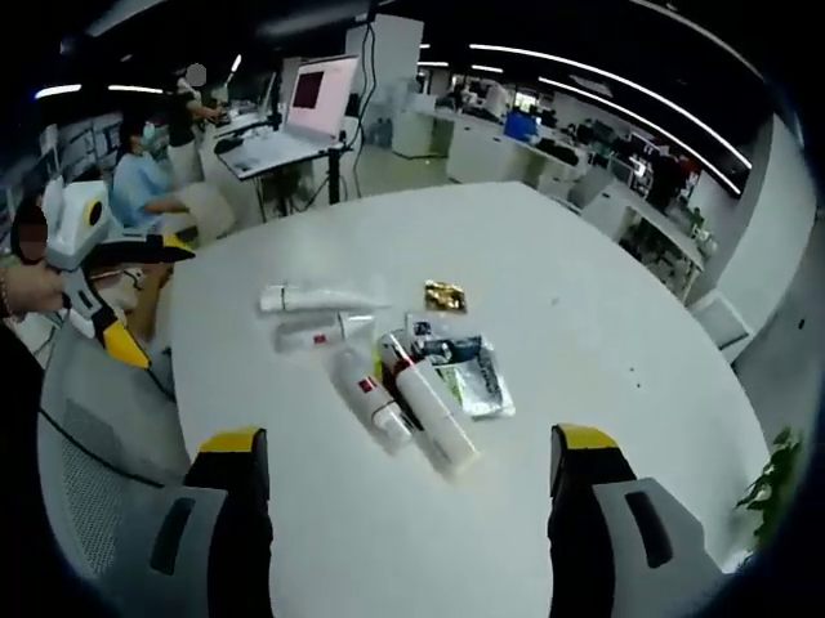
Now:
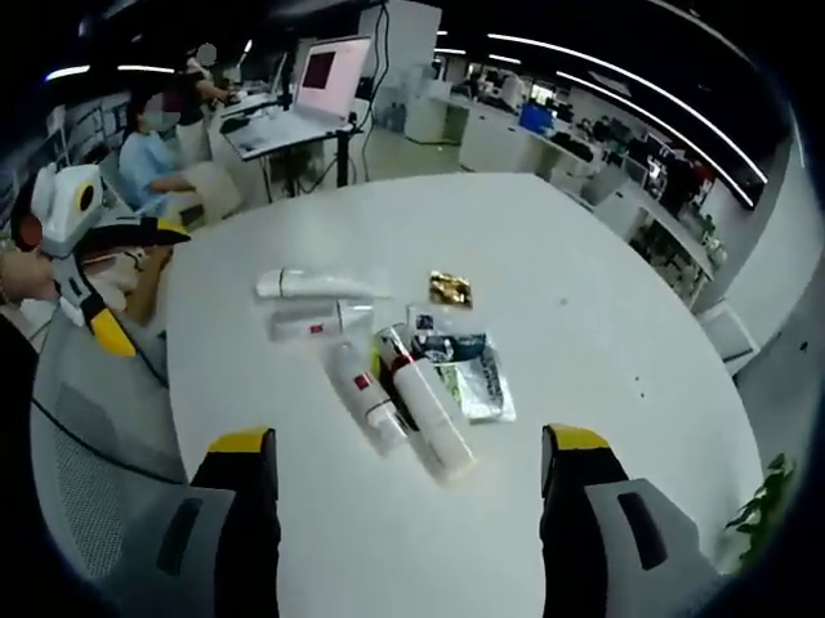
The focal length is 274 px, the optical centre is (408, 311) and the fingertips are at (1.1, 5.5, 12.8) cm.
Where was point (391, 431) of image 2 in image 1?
[397, 431]
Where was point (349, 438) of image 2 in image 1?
[355, 439]
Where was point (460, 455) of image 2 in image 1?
[464, 449]
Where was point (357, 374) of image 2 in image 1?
[361, 378]
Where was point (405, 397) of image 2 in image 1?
[408, 398]
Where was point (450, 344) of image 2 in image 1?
[448, 347]
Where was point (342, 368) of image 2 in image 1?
[346, 375]
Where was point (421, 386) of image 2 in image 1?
[423, 387]
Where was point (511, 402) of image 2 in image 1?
[509, 398]
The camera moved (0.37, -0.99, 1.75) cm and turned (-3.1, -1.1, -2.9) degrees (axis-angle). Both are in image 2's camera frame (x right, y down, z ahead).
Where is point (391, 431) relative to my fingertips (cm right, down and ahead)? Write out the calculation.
Same point in image 1: (397, 431)
Lens distortion: small
Corrected for the turn = (397, 431) rotated by (3.1, 1.1, 2.9) degrees = (397, 413)
Shift in y = 413 - 431 = -18 px
Pixels from centre = 413 - 311 = 102 px
Depth = (focal length · move down - pixels from centre · move ahead) / shift = (274 · (-0.99) - 102 · 1.75) / (-18) = (-271.26 - 178.5) / (-18) = -449.76 / (-18) = 25.0 cm
Right of the camera ≈ -1.6 cm
Down from the camera ≈ 11.8 cm
From the fingertips = (right, down, depth) - fingertips = (-1.6, 11.8, 25.0) - (1.1, 5.5, 12.8) = (-2.7, 6.3, 12.2) cm
Is that point where the fingertips would close? no
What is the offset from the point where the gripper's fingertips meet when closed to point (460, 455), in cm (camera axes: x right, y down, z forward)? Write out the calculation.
Same point in image 1: (464, 449)
Lens distortion: large, but it mostly cancels out here
Corrected for the turn = (464, 449) rotated by (3.1, 1.1, 2.9) degrees = (461, 434)
Shift in y = 434 - 455 = -21 px
Pixels from centre = 434 - 311 = 123 px
Depth = (focal length · move down - pixels from centre · move ahead) / shift = (274 · (-0.99) - 123 · 1.75) / (-21) = (-271.26 - 215.25) / (-21) = -486.51 / (-21) = 23.2 cm
Right of the camera ≈ 5.0 cm
Down from the camera ≈ 13.8 cm
From the fingertips = (right, down, depth) - fingertips = (5.0, 13.8, 23.2) - (1.1, 5.5, 12.8) = (3.9, 8.3, 10.4) cm
Is that point where the fingertips would close? no
